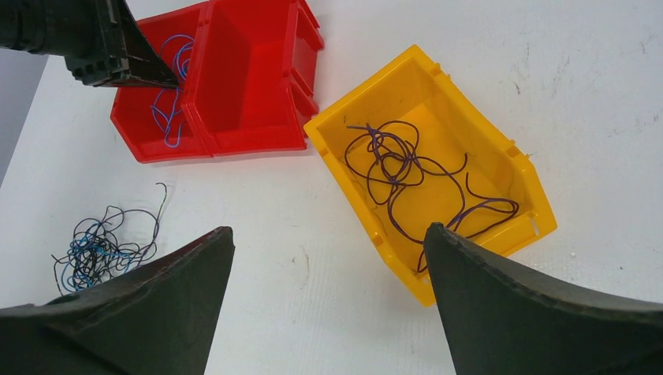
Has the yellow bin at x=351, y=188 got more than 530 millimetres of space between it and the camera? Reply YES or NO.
NO.
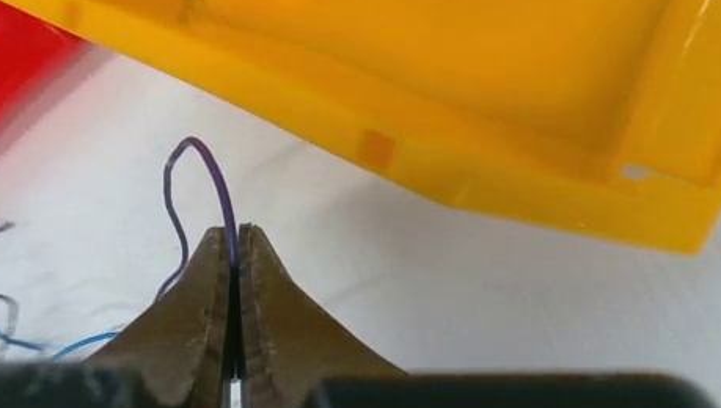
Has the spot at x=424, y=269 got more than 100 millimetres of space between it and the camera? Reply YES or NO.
YES.
